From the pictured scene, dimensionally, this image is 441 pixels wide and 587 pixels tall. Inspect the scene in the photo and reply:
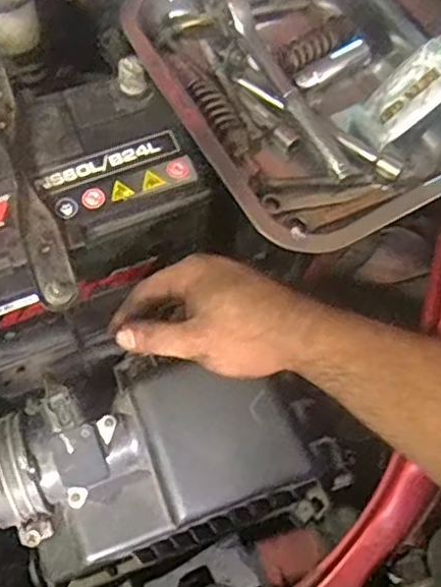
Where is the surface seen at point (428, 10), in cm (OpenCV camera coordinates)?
(16.0, -21.8, 50.1)

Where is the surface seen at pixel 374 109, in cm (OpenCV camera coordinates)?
(11.1, -13.3, 47.0)

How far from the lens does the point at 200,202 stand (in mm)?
475

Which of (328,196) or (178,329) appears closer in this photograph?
(178,329)

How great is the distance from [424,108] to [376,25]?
3.39 inches

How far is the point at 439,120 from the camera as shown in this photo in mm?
471

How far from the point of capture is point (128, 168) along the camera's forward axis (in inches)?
18.06

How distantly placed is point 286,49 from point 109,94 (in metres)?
0.139

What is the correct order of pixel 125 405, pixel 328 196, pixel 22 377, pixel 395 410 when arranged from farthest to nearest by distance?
1. pixel 22 377
2. pixel 328 196
3. pixel 125 405
4. pixel 395 410

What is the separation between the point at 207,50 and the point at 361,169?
147 mm

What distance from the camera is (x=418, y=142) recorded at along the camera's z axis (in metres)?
0.488

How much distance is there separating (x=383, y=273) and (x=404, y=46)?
0.231 m

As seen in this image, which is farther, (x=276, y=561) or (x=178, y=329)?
(x=276, y=561)

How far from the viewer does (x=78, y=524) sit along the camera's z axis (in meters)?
0.423

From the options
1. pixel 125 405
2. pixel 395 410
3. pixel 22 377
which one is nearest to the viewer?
pixel 395 410

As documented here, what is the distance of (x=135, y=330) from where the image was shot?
41.9 centimetres

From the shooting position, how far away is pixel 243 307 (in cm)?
38.8

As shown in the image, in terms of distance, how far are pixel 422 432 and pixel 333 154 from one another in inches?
7.98

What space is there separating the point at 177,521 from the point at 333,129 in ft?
0.955

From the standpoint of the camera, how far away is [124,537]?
424mm

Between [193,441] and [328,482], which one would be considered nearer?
[193,441]

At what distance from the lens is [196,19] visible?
0.508 meters

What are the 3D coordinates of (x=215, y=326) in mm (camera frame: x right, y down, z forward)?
(-3, 19, 388)
